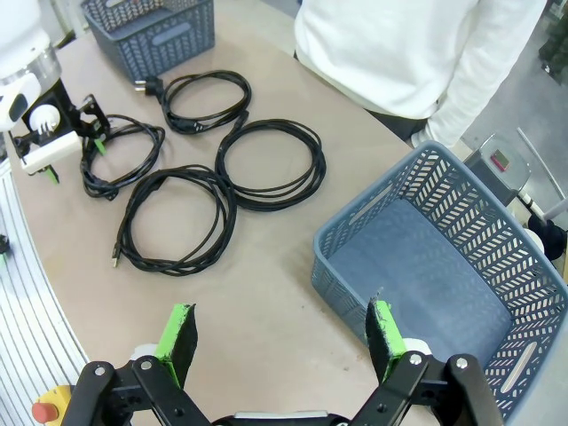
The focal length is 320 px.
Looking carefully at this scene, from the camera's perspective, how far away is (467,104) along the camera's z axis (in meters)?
0.47

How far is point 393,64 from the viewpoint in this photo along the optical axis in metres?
0.47

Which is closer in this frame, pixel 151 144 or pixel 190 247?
pixel 190 247

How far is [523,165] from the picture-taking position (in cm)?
113.6

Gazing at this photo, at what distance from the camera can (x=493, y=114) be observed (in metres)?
1.80

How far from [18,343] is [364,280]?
2.236ft

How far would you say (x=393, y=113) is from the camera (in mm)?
531

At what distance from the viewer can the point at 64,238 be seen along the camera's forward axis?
0.42 m

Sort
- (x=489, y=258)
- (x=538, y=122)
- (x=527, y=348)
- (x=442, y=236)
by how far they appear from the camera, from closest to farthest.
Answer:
(x=527, y=348), (x=489, y=258), (x=442, y=236), (x=538, y=122)

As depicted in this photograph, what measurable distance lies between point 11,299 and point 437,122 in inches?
37.64

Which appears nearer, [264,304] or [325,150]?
[264,304]

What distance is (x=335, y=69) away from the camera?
54.0 cm

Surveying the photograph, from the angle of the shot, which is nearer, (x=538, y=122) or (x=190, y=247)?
(x=190, y=247)

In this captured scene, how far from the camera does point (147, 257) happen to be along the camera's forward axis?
417mm

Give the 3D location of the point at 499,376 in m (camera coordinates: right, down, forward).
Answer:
(0.278, 0.201, 0.311)

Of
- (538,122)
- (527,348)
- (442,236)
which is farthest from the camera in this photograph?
(538,122)

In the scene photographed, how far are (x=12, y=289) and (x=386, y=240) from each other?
29.50 inches

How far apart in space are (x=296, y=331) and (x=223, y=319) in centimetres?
9.4

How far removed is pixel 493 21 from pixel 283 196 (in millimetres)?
419

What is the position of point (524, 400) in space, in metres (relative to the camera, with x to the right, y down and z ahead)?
(0.261, 0.195, 0.234)

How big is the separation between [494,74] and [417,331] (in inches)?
16.39

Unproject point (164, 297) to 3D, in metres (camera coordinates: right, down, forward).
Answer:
(-0.157, 0.102, 0.396)

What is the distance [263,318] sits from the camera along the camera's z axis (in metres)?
0.39
